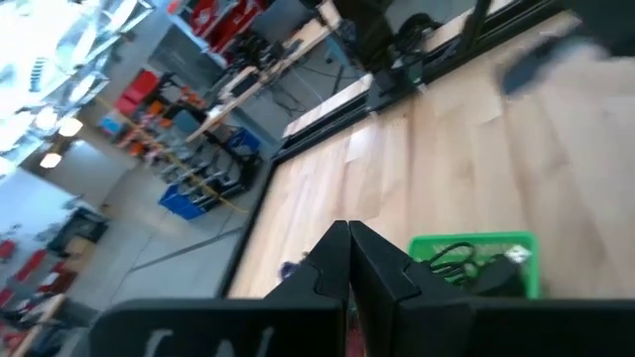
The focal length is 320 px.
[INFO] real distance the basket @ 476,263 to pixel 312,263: 24.5 cm
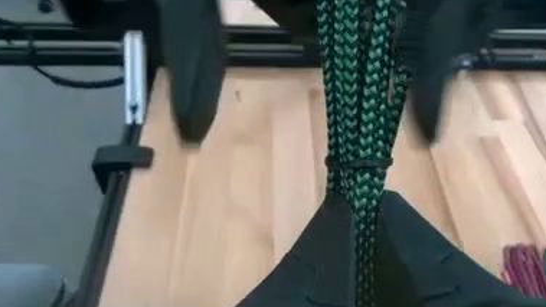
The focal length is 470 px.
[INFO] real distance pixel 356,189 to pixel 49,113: 173.6 cm
